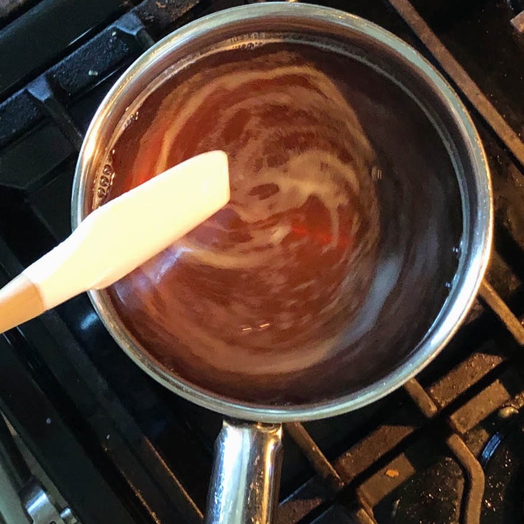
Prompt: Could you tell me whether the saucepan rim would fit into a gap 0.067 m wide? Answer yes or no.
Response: No

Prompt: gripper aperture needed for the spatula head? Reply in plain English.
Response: I'd estimate 0.025 m.

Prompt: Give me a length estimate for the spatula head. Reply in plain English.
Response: It measures roughly 0.080 m.

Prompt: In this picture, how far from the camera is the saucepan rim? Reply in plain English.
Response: About 0.389 m.

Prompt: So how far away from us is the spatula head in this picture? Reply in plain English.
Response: Maybe 0.363 m.

